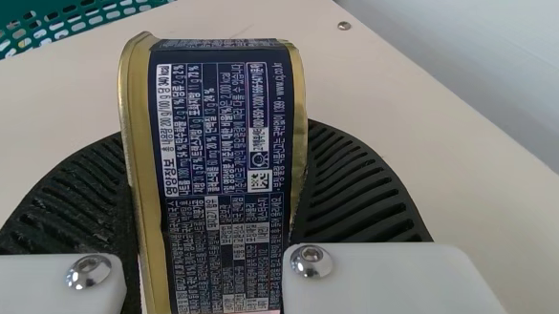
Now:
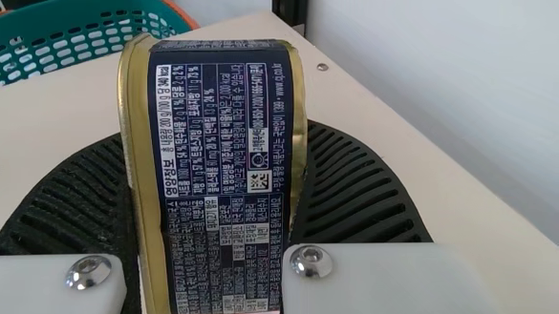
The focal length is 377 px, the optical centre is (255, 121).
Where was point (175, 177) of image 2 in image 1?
moved
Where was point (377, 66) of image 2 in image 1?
[411, 22]
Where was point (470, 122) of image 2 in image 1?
[527, 85]
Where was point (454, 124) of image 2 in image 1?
[505, 88]
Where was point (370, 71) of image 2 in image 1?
[402, 29]
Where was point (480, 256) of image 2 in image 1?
[536, 254]
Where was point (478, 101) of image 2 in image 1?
[538, 58]
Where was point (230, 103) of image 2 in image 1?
moved
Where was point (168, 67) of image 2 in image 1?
moved
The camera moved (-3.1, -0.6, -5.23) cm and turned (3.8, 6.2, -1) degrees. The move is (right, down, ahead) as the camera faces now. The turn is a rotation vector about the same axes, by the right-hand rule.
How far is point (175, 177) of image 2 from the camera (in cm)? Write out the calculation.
Same point in image 1: it moved, so can't triangulate
Estimated depth ≈ 9.3 cm
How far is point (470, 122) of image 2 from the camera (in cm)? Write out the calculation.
Same point in image 1: (527, 85)
Lens distortion: small
Without the rotation = (527, 85) rotated by (-3.8, -6.2, 1) degrees = (469, 116)
Shift in y = 116 − 122 = -6 px, too small to triangulate
Estimated depth ≈ 37.3 cm
